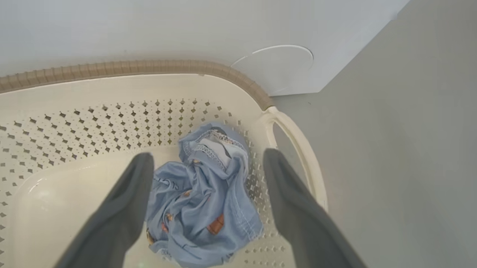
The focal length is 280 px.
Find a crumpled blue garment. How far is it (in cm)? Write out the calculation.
Location: (201, 204)
Edges: (186, 135), (212, 266)
Span in pixels = sqrt((212 - 186)**2 + (266 - 135)**2) = 134 px
Actual span ~ 11.5 cm
Depth = focal length * actual span / span in pixels = 280 * 11.5 / 134 = 24.0 cm
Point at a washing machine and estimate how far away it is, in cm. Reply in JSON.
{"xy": [81, 7], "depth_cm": 18.9}
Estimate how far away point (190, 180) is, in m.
0.259
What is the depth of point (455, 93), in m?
0.471
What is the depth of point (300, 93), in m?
0.408
